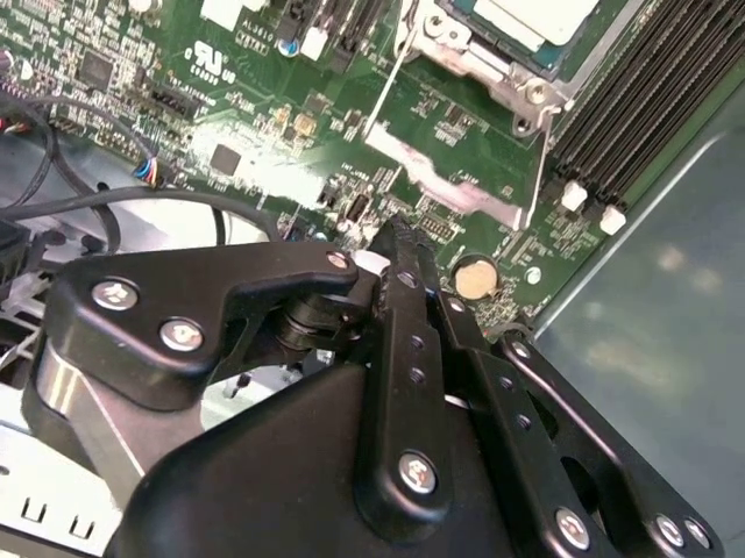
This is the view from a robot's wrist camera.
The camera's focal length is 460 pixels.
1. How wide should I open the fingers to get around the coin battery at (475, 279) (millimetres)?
around 21mm
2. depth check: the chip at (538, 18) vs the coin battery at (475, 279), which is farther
the coin battery
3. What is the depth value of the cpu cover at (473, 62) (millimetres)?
around 171mm
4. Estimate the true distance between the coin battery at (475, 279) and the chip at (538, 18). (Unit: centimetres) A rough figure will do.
around 11cm
